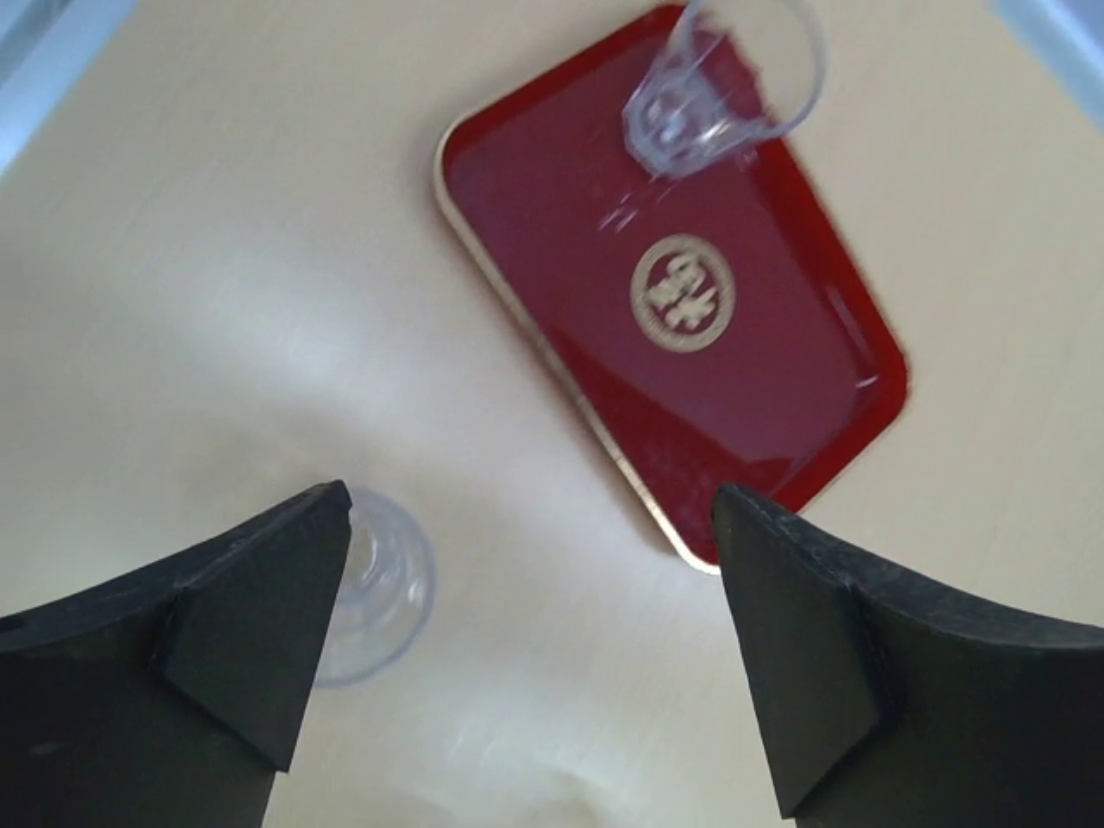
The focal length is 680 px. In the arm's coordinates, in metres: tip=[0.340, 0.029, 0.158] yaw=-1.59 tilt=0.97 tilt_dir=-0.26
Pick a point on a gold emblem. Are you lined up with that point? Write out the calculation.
Gold emblem: at (683, 288)
Going straight down, the gripper lands at: (430, 474)
Gap right in the image: about 0.122 m
Gap up in the image: about 0.088 m
Image right, in the arm's axes = (cos(yaw), sin(yaw)) = (cos(-1.59), sin(-1.59)) = (-0.019, -1.000)
Image up, in the arm's axes = (-sin(yaw), cos(yaw)) = (1.000, -0.019)
Move = gap right * image right + gap up * image up = 0.122 * (-0.019, -1.000) + 0.088 * (1.000, -0.019) = (0.086, -0.124) m
Target = tip + move = (0.340, 0.029) + (0.086, -0.124) = (0.426, -0.095) m
Distance to move = sqrt(0.086^2 + (-0.124)^2) = 0.151 m
Lined up (within 0.02 m)? 0.151 >= 0.02, so no
